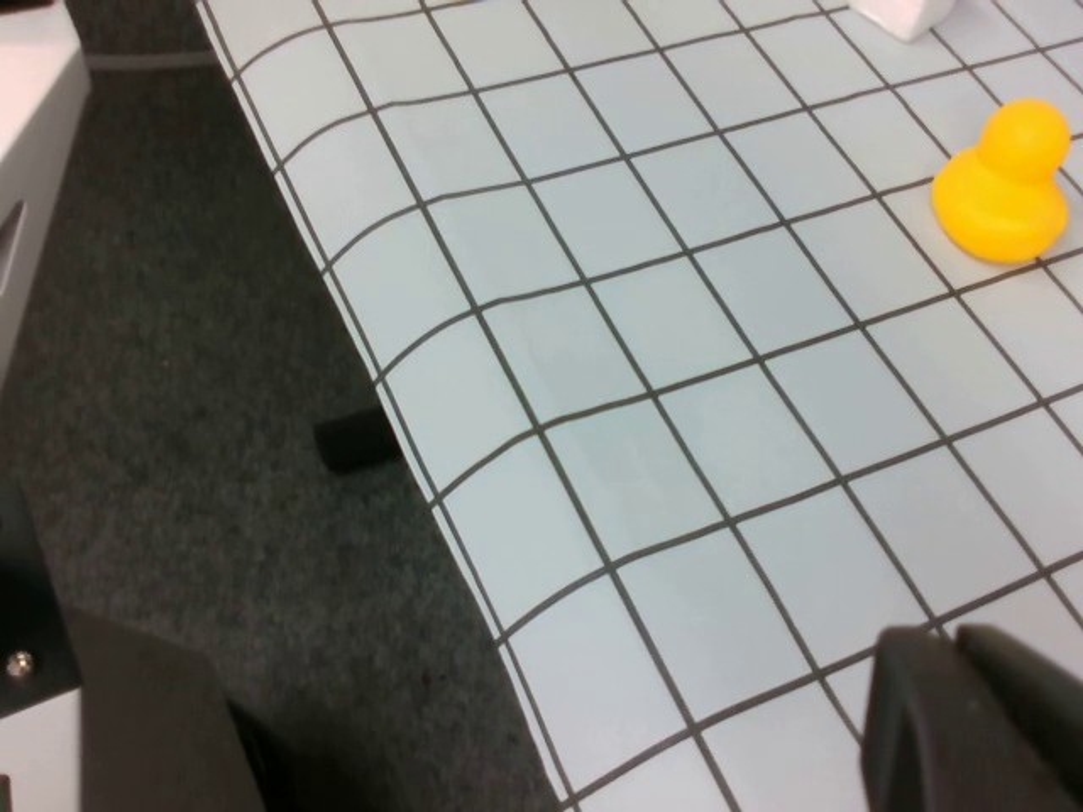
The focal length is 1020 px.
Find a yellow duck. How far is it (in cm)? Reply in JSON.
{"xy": [1007, 185], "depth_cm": 34.4}
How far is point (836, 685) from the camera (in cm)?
27.8
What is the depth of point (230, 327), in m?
1.112
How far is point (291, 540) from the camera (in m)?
0.992
